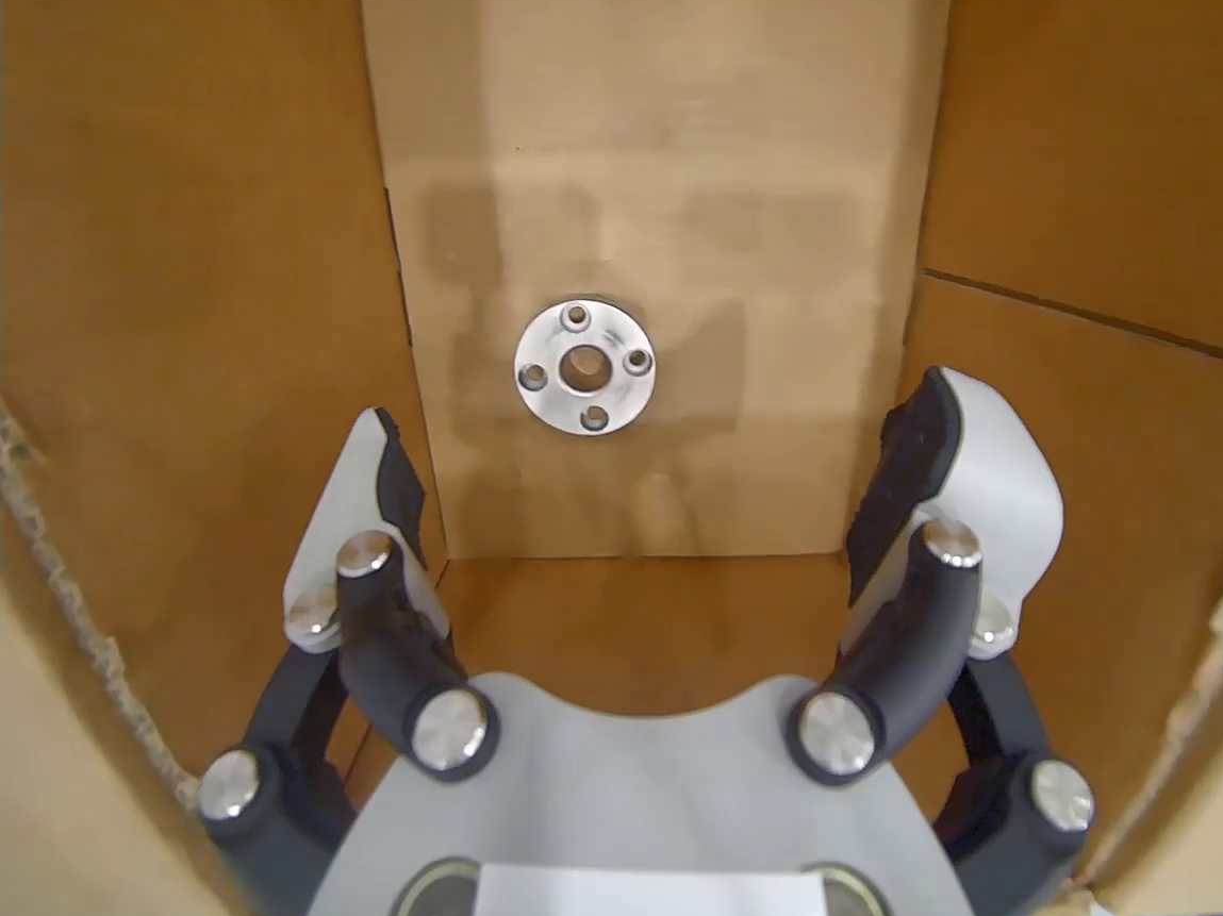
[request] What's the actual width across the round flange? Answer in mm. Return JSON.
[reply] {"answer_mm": 56}
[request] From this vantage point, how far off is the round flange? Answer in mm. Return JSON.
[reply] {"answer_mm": 208}
